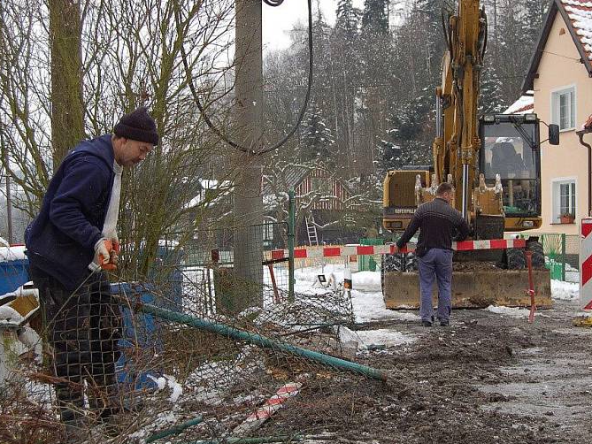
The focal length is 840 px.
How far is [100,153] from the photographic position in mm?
4878

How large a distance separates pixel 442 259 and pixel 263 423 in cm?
651

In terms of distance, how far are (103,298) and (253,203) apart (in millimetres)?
4900

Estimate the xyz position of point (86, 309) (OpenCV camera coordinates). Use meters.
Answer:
(-1.21, 0.50, 4.86)

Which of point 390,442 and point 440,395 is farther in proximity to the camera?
point 440,395

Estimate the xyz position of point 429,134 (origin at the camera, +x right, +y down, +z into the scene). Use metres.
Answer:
(7.22, -4.71, 45.51)

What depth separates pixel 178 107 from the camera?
25.4 feet

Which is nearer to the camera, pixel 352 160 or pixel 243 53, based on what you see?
pixel 243 53

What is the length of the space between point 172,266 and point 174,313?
7.67 feet

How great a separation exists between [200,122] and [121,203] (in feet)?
3.82

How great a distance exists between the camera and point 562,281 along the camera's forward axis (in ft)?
63.5

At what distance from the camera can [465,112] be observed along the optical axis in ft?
45.2

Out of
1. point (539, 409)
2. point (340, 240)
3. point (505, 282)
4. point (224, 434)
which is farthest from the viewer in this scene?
point (340, 240)

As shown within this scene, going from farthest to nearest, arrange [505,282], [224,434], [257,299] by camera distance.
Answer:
[505,282], [257,299], [224,434]

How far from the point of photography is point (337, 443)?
497 cm

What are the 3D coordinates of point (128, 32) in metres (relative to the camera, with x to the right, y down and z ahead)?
(-1.50, -1.70, 7.50)

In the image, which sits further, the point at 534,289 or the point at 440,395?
the point at 534,289

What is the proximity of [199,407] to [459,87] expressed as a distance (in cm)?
1000

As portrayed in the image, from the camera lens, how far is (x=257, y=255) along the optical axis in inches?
399

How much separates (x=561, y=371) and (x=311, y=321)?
7.58 ft

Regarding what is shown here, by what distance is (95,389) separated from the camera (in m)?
4.39

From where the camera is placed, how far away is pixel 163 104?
7547mm

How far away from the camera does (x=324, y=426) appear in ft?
17.5
